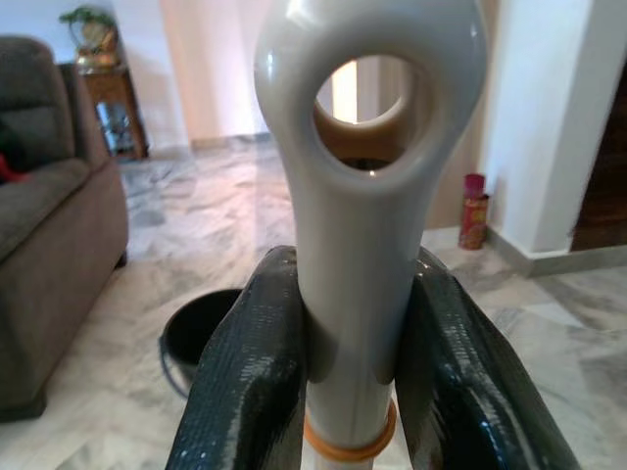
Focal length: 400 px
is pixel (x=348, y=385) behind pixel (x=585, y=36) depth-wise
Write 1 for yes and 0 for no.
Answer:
0
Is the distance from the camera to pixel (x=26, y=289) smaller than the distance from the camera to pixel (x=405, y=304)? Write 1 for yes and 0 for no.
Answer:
0
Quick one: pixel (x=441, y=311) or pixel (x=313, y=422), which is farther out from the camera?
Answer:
pixel (x=313, y=422)
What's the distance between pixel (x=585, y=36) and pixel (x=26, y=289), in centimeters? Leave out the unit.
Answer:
149.3
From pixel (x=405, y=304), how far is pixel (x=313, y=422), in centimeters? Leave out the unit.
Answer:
4.1
